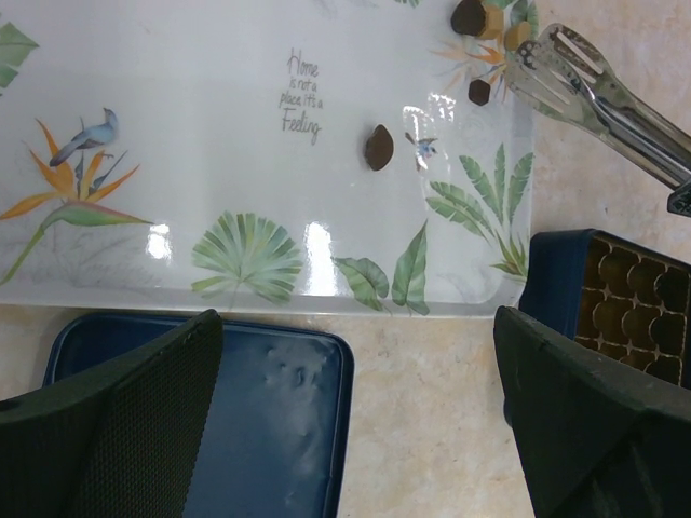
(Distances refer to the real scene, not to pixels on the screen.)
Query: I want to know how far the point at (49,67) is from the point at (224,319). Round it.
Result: The Euclidean distance from the point at (49,67) to the point at (224,319) measures 17 centimetres.
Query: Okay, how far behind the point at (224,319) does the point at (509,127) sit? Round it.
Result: From the viewpoint, the point at (509,127) is farther than the point at (224,319) by approximately 11 centimetres.
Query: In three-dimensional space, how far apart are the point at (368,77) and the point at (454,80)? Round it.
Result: distance from the point at (368,77) to the point at (454,80) is roughly 8 centimetres
